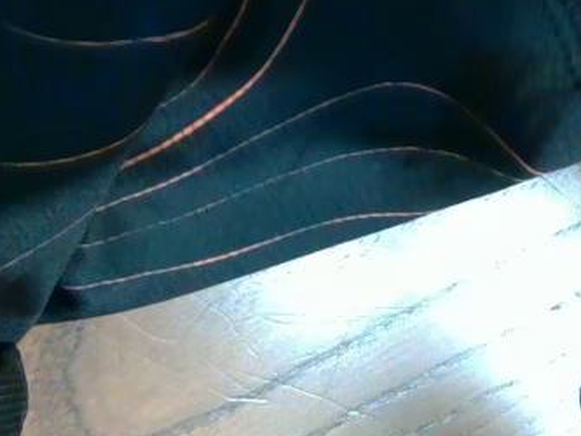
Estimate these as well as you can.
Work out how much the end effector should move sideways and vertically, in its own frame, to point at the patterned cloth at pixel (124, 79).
Left 0.025 m, up 0.051 m.
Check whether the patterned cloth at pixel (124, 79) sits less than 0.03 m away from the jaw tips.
Nope.
